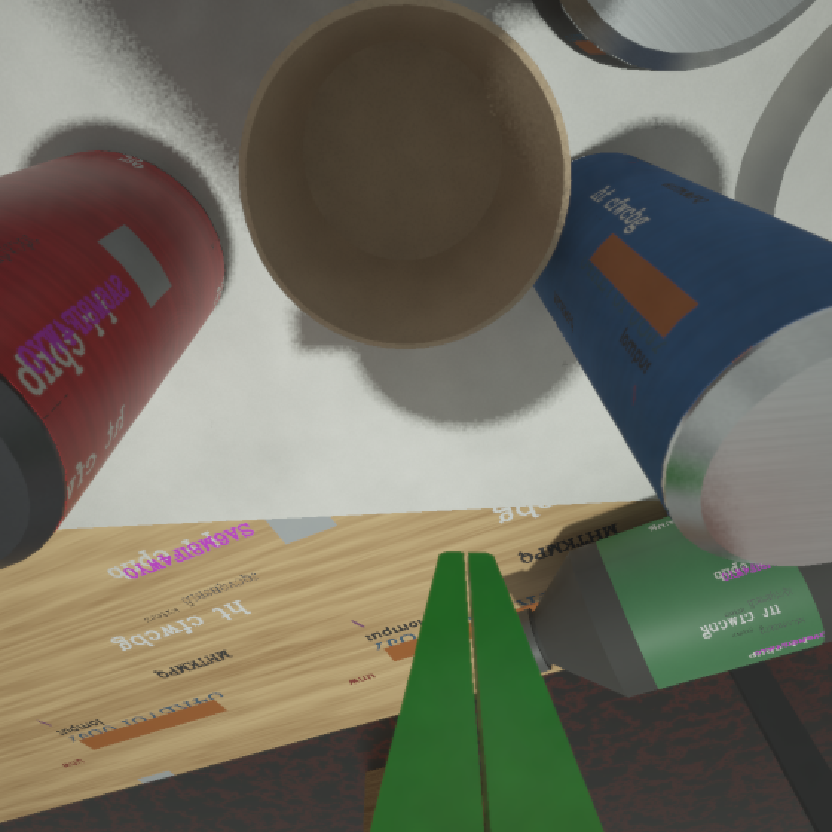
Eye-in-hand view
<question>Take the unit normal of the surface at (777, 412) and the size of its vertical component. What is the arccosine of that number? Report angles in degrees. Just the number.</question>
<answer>0</answer>
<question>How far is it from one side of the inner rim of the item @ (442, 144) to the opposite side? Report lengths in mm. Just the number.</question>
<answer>75</answer>
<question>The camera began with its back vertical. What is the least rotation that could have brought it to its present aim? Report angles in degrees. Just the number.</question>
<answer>56</answer>
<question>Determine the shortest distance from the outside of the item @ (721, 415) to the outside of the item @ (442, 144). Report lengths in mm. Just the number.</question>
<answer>5</answer>
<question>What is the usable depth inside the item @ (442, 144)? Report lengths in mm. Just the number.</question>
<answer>58</answer>
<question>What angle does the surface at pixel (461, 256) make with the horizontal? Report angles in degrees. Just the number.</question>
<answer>82</answer>
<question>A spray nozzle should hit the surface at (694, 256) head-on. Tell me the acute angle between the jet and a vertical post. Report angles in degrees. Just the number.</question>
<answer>90</answer>
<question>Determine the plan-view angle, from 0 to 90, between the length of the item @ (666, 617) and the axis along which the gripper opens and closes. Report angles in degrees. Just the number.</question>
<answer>27</answer>
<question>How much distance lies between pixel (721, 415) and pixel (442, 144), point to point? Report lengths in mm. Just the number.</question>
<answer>135</answer>
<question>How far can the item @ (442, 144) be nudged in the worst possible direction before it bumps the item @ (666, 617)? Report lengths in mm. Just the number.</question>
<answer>148</answer>
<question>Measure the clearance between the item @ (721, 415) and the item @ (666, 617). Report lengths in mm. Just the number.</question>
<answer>109</answer>
